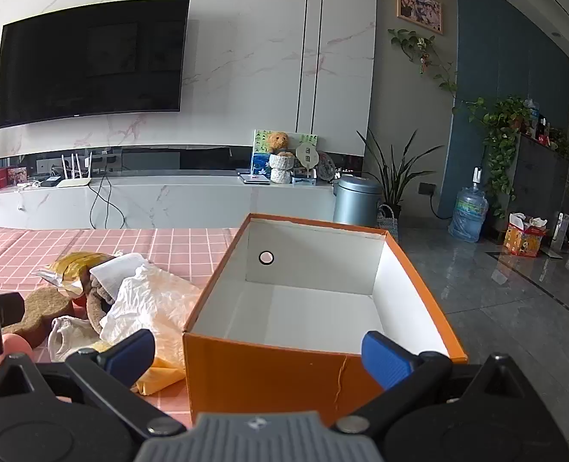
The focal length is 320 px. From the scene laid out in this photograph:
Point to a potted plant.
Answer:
[393, 178]

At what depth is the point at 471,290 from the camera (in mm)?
1482

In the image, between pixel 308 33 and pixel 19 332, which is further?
pixel 308 33

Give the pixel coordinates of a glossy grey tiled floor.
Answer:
(500,293)

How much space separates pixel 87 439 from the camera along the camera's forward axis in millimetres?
43

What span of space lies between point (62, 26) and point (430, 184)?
2.753 metres

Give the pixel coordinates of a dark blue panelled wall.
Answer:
[509, 54]

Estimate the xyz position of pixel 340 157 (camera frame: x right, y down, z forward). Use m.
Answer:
(0.367, -0.483, 2.049)

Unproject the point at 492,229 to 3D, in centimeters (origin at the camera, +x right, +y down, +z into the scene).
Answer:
(181.6, -5.3, 237.9)

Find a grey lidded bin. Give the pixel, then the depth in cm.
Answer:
(356, 199), 165.4 cm

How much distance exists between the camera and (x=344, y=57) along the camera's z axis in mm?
1823

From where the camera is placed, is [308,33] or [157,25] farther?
[308,33]

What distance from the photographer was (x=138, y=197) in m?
1.566

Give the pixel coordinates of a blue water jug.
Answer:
(468, 214)

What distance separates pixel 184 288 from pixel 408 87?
2229mm

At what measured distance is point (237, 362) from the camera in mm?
203

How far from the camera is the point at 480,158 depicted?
7.568 ft

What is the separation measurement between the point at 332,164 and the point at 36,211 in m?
1.815

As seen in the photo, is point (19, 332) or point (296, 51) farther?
point (296, 51)

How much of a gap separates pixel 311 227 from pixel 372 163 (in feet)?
5.909

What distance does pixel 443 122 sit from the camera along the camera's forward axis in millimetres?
2156

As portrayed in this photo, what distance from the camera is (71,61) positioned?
4.360 feet
